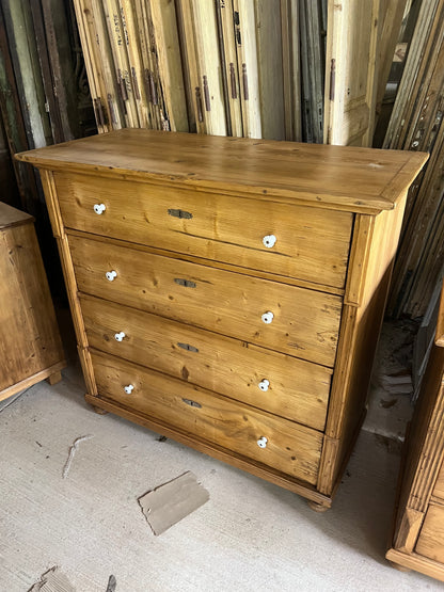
What is the distance between the camera and the surface at <152, 12>? In m, please. Leave out the unit.

1.93

What is the distance between the camera and the drawer front at <212, 226>? In m, please. Leave out the unit.

1.65

What is the distance between the camera and the antique pine chest of drawers at <230, 289>? In m, please. Leave out the unit.

1.71

What is the distance between the camera and the cardboard scrap on floor at <172, 501>? In m, please. Leave out the unit.

1.96

What is the distance between the camera and the surface at <220, 107>? In m, please. Leave out the unit.

2.00

What is the distance between the camera and the surface at <153, 64>? In m, please. Leave out the unit.

2.03

